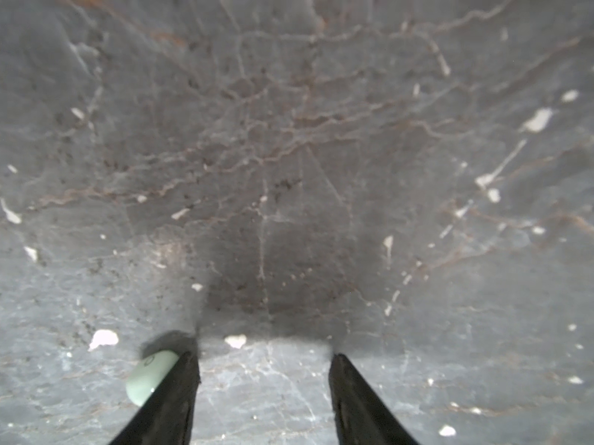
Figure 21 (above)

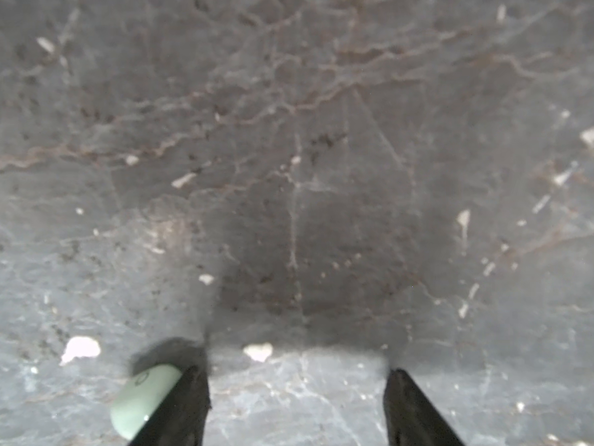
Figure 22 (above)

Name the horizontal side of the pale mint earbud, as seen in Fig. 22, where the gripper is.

right

